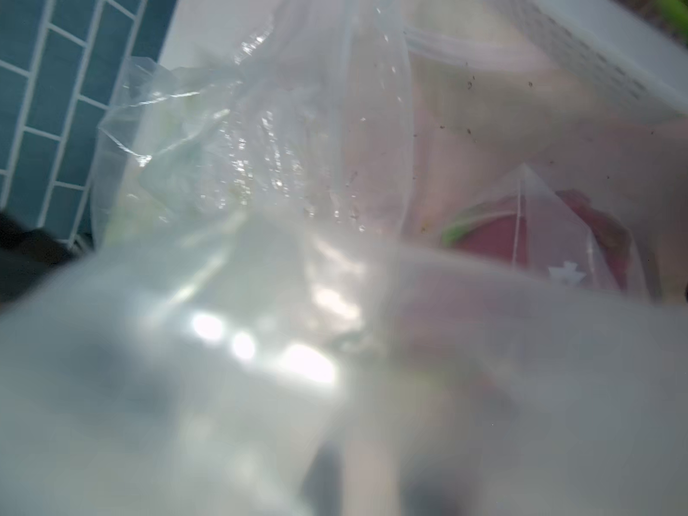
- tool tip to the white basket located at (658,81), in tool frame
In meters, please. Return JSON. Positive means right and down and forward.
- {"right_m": 0.103, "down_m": -0.097, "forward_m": 0.057}
